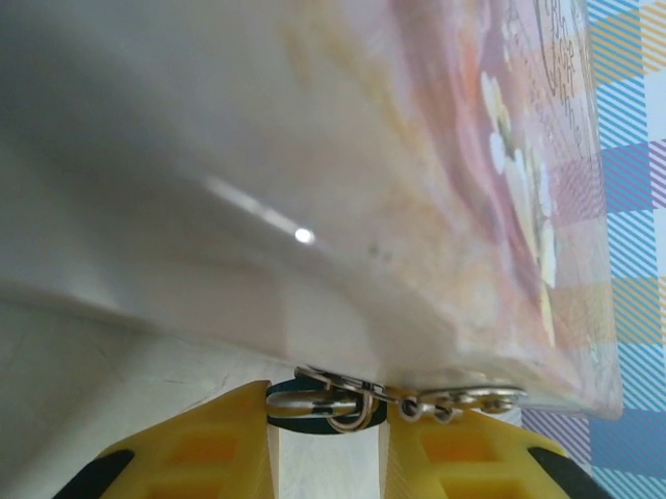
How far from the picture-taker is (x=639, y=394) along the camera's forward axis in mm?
539

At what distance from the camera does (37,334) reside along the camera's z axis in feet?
0.285

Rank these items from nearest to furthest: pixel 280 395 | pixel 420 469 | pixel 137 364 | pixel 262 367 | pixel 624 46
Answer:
1. pixel 420 469
2. pixel 280 395
3. pixel 137 364
4. pixel 262 367
5. pixel 624 46

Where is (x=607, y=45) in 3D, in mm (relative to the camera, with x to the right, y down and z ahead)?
(382, -280, 551)

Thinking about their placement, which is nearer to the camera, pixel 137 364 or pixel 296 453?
pixel 137 364

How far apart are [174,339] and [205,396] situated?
0.022 m

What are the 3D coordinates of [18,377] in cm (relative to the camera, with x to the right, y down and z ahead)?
(-6.4, 2.6, 8.4)

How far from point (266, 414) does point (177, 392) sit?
0.050 meters

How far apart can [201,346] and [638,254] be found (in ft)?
2.011

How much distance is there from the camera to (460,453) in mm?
69

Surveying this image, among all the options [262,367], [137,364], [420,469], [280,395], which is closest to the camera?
[420,469]

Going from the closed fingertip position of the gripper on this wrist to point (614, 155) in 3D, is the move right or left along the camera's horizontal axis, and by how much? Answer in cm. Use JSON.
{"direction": "right", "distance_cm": 39.0}

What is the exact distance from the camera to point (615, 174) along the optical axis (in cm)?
54.9

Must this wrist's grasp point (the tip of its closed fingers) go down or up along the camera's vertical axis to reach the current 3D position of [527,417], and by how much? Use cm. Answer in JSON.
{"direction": "down", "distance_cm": 21.7}

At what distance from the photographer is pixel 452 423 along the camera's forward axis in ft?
0.235

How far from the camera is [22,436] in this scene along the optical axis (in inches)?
3.30

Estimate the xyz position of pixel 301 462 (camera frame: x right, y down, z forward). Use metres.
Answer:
(-0.010, 0.082, 0.158)

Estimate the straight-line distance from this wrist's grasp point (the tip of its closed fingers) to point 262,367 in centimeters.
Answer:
5.7

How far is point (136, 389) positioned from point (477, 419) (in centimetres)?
8.3

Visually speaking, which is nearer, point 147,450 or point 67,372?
point 147,450

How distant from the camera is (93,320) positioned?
0.317 feet

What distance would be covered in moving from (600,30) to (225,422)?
70.6 cm

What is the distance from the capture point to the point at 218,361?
0.127 metres

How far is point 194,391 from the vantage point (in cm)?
11.9

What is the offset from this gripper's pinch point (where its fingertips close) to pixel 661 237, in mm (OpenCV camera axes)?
(432, -52, 430)

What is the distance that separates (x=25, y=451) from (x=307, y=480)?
10.7cm

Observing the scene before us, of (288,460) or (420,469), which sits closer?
(420,469)
